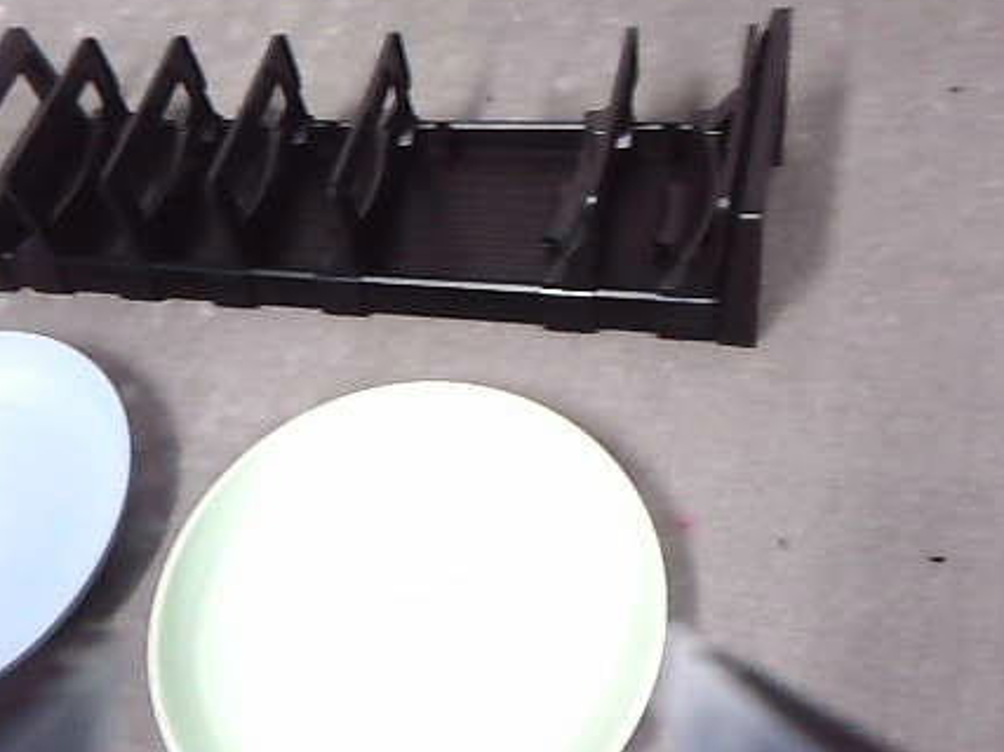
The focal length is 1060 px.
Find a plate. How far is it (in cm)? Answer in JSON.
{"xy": [405, 652], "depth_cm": 41.5}
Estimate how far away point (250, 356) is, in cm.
51.3
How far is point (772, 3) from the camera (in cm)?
55.2
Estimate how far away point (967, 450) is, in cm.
40.3
